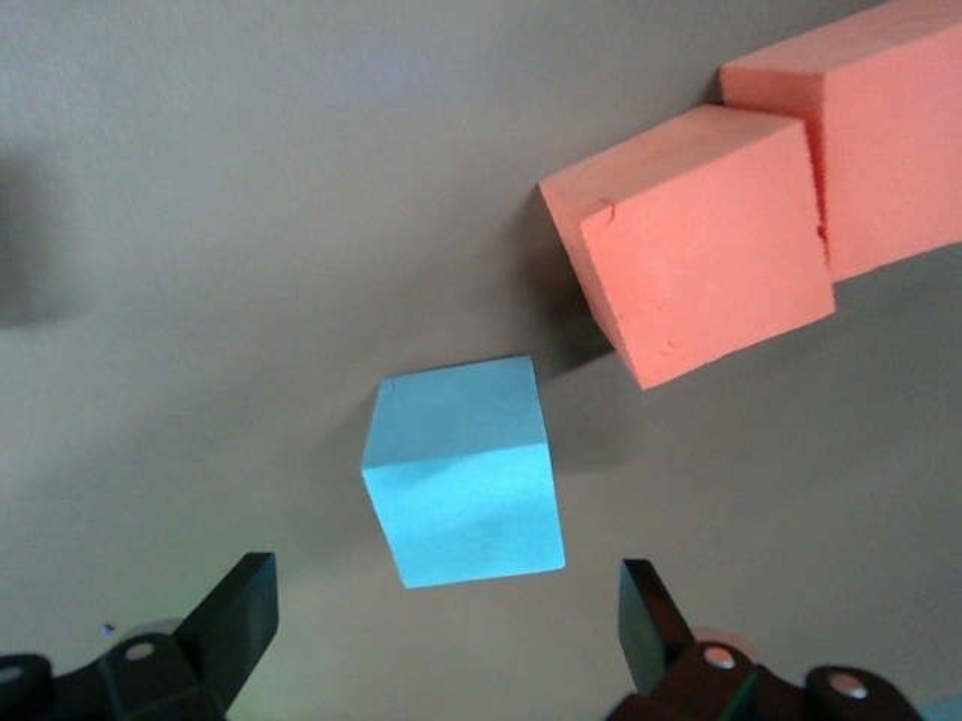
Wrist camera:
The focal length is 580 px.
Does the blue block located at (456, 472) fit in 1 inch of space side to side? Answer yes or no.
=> no
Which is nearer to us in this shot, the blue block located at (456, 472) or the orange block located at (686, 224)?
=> the orange block
